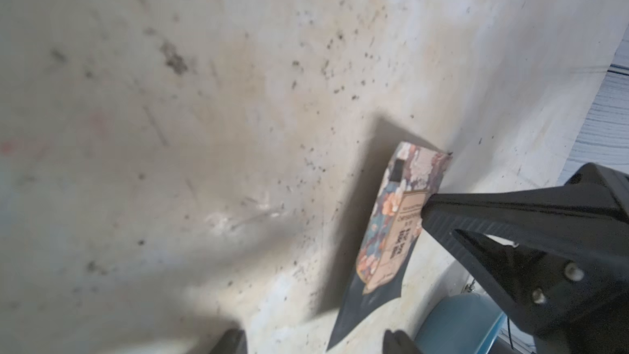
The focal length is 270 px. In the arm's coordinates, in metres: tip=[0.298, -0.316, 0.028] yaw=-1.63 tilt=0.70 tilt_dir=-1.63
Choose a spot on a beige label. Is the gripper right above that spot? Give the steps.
Beige label: pixel (404, 230)
Spot straight below the gripper: (283, 311)
Gap right in the image ≈ 0.069 m
Gap up in the image ≈ 0.007 m
Image right, in the arm's axes = (cos(yaw), sin(yaw)) = (cos(-1.63), sin(-1.63)) = (-0.059, -0.998)
Image up, in the arm's axes = (-sin(yaw), cos(yaw)) = (0.998, -0.059)
Move = gap right × image right + gap up × image up = 0.069 × (-0.059, -0.998) + 0.007 × (0.998, -0.059) = (0.003, -0.069) m
New position = tip + move = (0.298, -0.316) + (0.003, -0.069) = (0.301, -0.385) m
Distance to move = √(0.003² + (-0.069)²) = 0.069 m
Lined up (within 0.02 m)? 0.069 ≥ 0.02, so no
